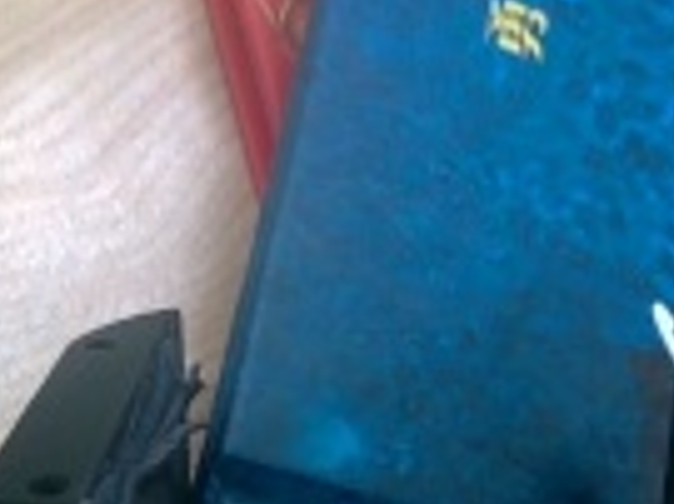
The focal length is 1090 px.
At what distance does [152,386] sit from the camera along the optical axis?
0.088m

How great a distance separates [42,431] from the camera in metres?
0.078

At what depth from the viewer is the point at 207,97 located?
0.144 meters

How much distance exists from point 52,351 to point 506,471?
2.19 inches

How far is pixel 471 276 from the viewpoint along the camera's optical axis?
0.105m

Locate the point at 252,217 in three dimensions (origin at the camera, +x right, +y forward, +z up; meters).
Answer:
(-0.011, 0.140, 0.004)

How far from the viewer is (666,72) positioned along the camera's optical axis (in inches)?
5.04

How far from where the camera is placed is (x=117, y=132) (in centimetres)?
13.8

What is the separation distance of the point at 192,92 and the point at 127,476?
0.251 feet

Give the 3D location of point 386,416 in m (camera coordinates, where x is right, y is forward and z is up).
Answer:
(0.005, 0.098, -0.015)

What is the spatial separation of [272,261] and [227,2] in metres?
0.053

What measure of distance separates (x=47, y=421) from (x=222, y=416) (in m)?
0.019

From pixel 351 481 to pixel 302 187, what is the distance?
0.028 m

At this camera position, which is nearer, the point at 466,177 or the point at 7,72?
the point at 466,177

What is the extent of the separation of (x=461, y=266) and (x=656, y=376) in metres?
0.023

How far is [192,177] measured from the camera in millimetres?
139

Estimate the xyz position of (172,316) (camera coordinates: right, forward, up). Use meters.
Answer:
(-0.015, 0.099, -0.006)

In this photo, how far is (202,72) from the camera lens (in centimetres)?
14.5

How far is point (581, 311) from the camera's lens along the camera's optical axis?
0.108m

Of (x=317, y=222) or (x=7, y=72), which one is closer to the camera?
(x=317, y=222)

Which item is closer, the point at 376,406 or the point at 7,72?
the point at 376,406
